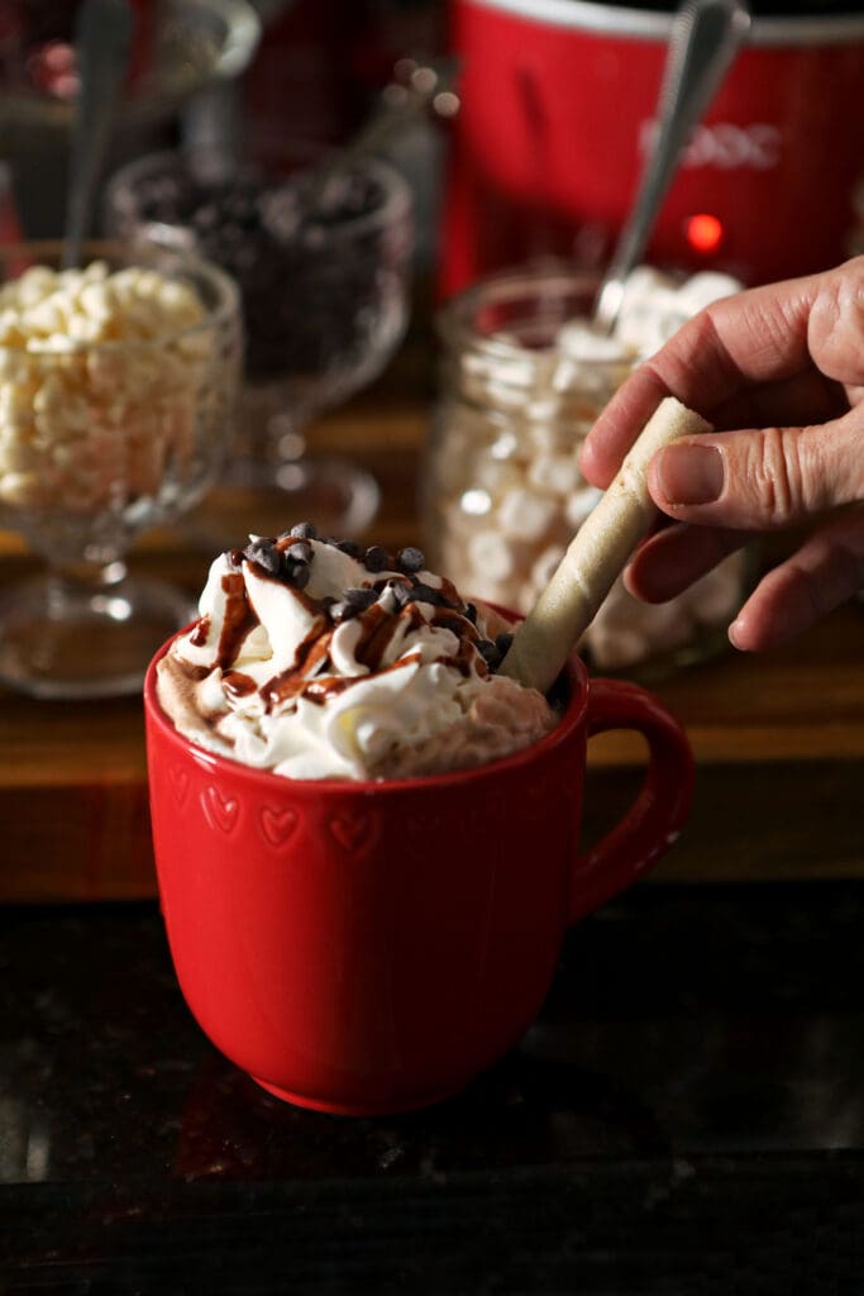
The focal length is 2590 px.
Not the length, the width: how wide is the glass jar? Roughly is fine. approx. 0.08 m
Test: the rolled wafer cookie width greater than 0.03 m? nope
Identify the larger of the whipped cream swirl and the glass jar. the glass jar
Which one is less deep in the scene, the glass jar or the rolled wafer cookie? the rolled wafer cookie
